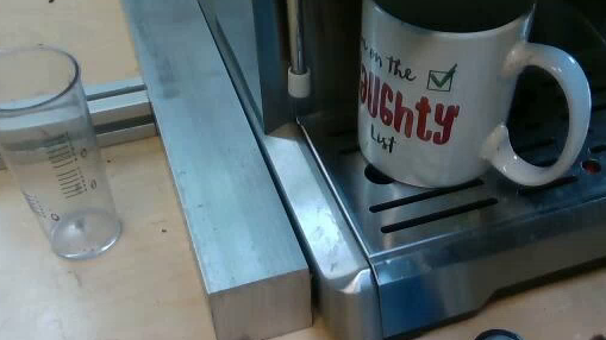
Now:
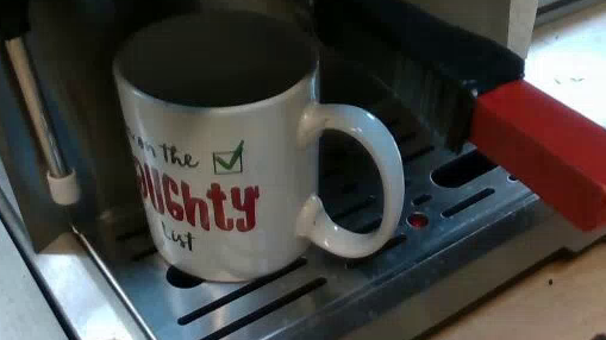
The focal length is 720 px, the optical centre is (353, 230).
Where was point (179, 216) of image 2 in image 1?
[387, 122]
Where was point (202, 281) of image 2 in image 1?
[392, 181]
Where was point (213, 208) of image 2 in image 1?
[418, 119]
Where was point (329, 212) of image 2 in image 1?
[512, 142]
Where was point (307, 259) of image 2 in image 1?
[484, 181]
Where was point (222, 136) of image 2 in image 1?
[441, 57]
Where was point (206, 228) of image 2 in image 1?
[407, 136]
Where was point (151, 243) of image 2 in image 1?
[356, 142]
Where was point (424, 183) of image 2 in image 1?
[604, 134]
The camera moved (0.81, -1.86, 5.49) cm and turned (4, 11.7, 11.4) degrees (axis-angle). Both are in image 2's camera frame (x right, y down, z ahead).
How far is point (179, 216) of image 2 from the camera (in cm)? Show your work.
In image 1: (387, 122)
Lens distortion: small
With the camera's turn undone = (387, 122) rotated by (-4, -11.7, -11.4) degrees = (223, 182)
Shift in x = 223 - 179 = 44 px
Pixels from centre = 223 - 353 = -130 px
Depth = (focal length * move right - pixels from centre * move ahead) / shift = (720 * 0.81 - (-130) * 5.49) / 44 = (583.2 - (-713.7)) / 44 = 1296.9 / 44 = 29.5 cm
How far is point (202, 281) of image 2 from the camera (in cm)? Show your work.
In image 1: (392, 181)
Lens distortion: small
With the camera's turn undone = (392, 181) rotated by (-4, -11.7, -11.4) degrees = (240, 239)
Shift in y = 239 - 281 = -42 px
Pixels from centre = 239 - 230 = 9 px
Depth = (focal length * move down - pixels from centre * move ahead) / shift = (720 * (-1.86) - 9 * 5.49) / (-42) = (-1339.2 - 49.41) / (-42) = -1388.61 / (-42) = 33.1 cm
